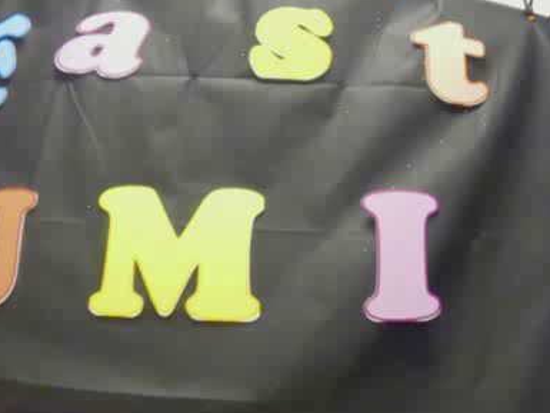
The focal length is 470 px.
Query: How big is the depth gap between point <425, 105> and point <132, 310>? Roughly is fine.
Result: 14 cm
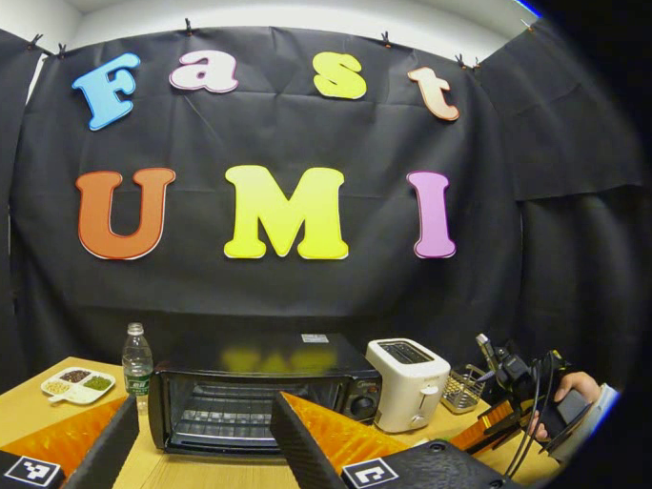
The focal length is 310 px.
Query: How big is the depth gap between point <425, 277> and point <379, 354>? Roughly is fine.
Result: 32 cm
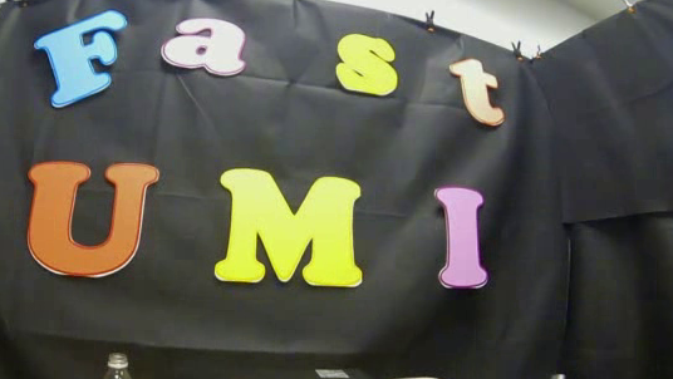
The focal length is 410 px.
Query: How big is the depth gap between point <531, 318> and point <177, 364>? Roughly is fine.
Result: 27 cm
